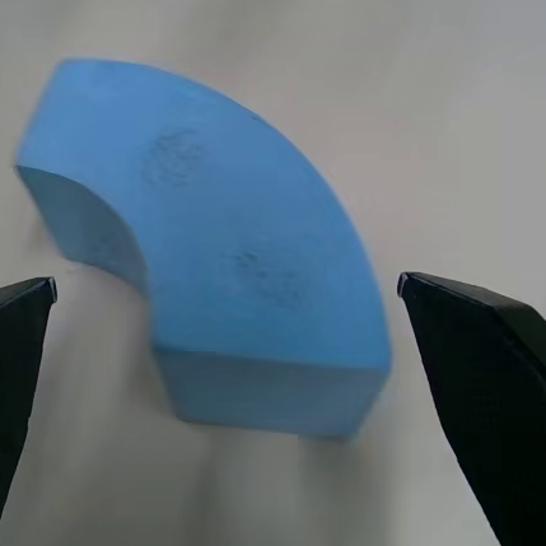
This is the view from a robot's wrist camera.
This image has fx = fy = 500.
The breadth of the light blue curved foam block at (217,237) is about 0.05 meters.
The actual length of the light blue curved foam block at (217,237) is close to 0.12 meters.
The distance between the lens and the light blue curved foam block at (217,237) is 0.11 meters.
